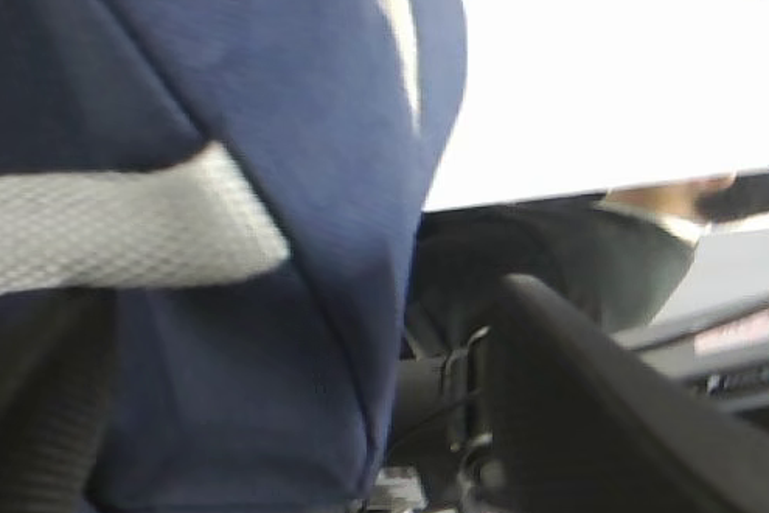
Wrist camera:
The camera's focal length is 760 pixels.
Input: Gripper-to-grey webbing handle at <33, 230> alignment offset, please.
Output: Left: 1.5 inches; up: 1.2 inches
